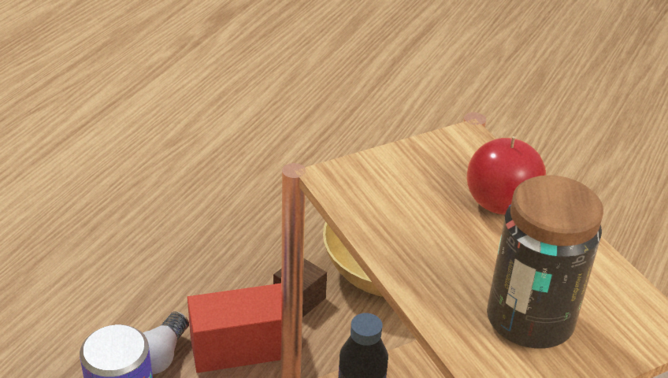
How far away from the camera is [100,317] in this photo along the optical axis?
1.13 m

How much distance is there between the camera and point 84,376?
93.9cm

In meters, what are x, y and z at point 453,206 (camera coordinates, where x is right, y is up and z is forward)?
(0.102, -0.015, 0.830)

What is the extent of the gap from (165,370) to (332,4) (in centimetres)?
87.3

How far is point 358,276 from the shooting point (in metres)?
1.12

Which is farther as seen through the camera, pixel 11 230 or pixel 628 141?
pixel 628 141

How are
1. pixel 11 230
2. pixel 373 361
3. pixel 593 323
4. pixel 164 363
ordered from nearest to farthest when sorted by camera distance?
pixel 593 323
pixel 373 361
pixel 164 363
pixel 11 230

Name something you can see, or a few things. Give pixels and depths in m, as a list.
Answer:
- jar (544, 261): 0.648 m
- bulb (165, 340): 1.055 m

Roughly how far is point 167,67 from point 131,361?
0.73 m

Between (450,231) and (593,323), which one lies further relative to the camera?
(450,231)

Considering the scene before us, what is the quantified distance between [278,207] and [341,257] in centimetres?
14.4

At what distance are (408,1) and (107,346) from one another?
1022mm

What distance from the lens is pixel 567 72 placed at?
159.4cm

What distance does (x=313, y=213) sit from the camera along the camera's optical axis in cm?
129.4

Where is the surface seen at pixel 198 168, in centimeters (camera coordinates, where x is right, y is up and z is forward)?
(-19.0, 2.9, 135.9)

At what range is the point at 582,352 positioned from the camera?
27.85 inches

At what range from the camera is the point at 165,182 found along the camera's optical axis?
133.2 cm

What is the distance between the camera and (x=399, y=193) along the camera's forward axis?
842 millimetres
